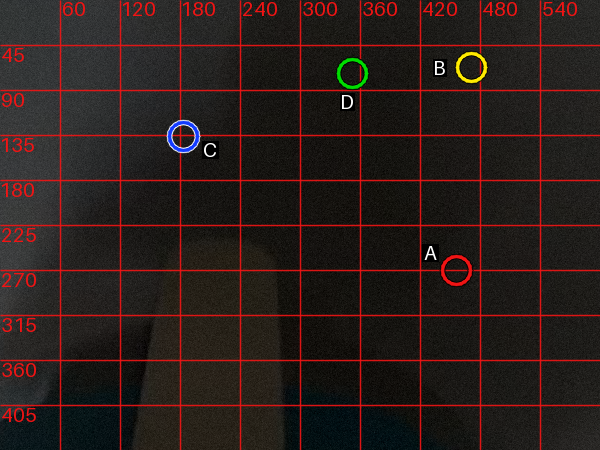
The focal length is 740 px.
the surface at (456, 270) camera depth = 24.5 cm
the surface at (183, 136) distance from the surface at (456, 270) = 9.9 cm
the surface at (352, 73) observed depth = 20.6 cm
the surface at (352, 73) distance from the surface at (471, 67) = 3.2 cm
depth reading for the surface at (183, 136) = 21.6 cm
